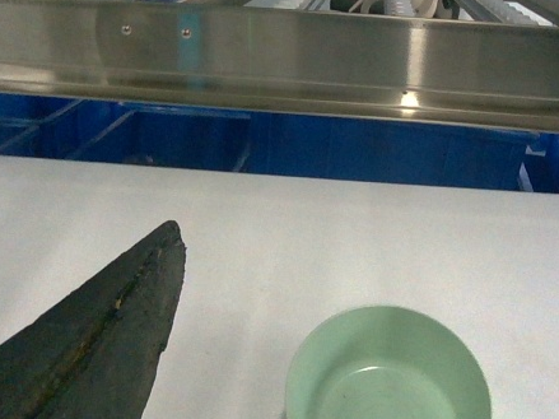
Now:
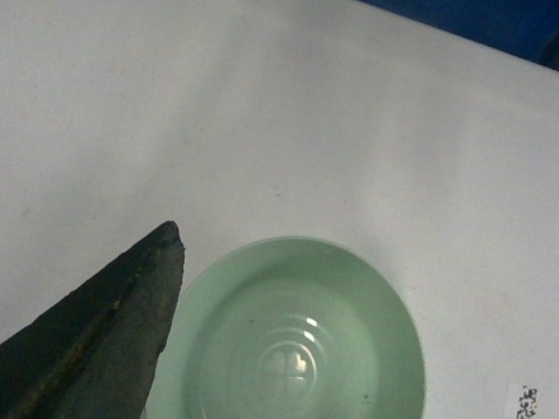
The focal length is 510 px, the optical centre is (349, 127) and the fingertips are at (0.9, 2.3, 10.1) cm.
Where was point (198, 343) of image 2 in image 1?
[308, 418]
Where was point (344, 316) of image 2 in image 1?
[414, 377]
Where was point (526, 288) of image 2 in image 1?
[545, 333]
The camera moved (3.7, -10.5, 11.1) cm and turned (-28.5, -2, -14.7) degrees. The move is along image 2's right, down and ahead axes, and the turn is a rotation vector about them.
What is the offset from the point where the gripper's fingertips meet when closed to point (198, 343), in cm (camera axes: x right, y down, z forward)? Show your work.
In image 1: (308, 418)
Lens distortion: small
Without the rotation = (308, 418) rotated by (28.5, 2, 14.7) degrees = (297, 125)
Disparity in y = 125 − 343 = -218 px
Pixels from centre = 125 − 127 = -2 px
Depth = (focal length × move down − pixels from centre × move ahead) / disparity = (510 × (-10.5) − (-2) × 11.1) / (-218) = (-5355 − (-22.2)) / (-218) = -5332.8 / (-218) = 24.5 cm
Right of the camera = (x − centre x) × depth / focal length = (198 − 349) × 24.5 / 510 = -7.3 cm
Down from the camera = (y − centre y) × depth / focal length = (343 − 127) × 24.5 / 510 = 10.4 cm
From the fingertips = (right, down, depth) − fingertips = (-7.3, 10.4, 24.5) − (0.9, 2.3, 10.1) = (-8.2, 8.1, 14.4) cm
Between the fingers? no
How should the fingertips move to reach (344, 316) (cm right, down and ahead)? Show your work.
In image 1: (414, 377)
Lens distortion: small
Without the rotation = (414, 377) rotated by (28.5, 2, 14.7) degrees = (396, 118)
Disparity in y = 118 − 316 = -198 px
Pixels from centre = 118 − 127 = -9 px
Depth = (focal length × move down − pixels from centre × move ahead) / disparity = (510 × (-10.5) − (-9) × 11.1) / (-198) = (-5355 − (-99.9)) / (-198) = -5255.1 / (-198) = 26.5 cm
Right of the camera = (x − centre x) × depth / focal length = (344 − 349) × 26.5 / 510 = -0.3 cm
Down from the camera = (y − centre y) × depth / focal length = (316 − 127) × 26.5 / 510 = 9.8 cm
From the fingertips = (right, down, depth) − fingertips = (-0.3, 9.8, 26.5) − (0.9, 2.3, 10.1) = (-1.2, 7.5, 16.4) cm
Between the fingers? no
